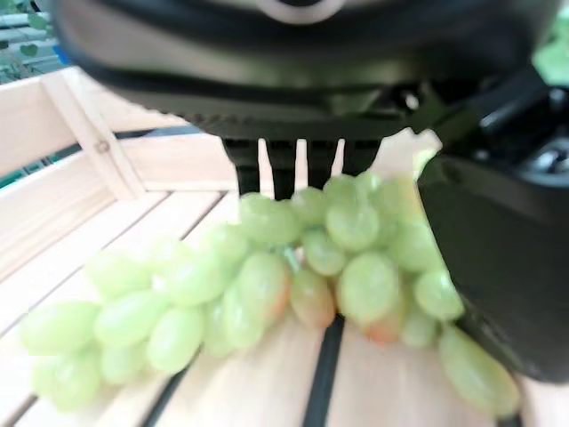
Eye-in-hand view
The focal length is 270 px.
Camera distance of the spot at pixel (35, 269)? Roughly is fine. 22 cm
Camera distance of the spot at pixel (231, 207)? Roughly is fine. 26 cm
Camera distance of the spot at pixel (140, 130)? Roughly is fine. 26 cm
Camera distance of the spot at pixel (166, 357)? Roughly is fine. 11 cm
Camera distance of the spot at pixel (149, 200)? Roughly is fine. 29 cm
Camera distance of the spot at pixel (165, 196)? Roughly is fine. 29 cm
